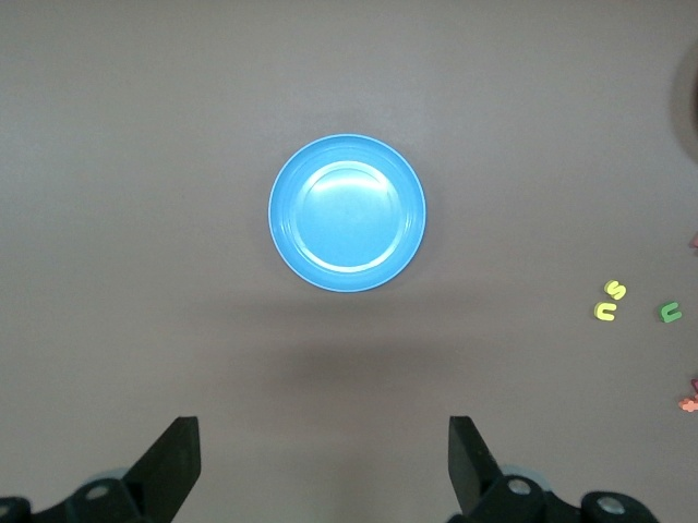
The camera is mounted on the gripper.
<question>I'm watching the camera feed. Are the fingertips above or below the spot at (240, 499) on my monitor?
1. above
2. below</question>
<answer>1.</answer>
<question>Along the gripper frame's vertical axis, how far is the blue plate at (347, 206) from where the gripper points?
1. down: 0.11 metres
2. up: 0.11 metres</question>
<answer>2.</answer>
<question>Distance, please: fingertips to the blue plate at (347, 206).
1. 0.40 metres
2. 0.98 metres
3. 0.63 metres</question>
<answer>1.</answer>
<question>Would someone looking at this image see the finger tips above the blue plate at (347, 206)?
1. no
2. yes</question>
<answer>1.</answer>
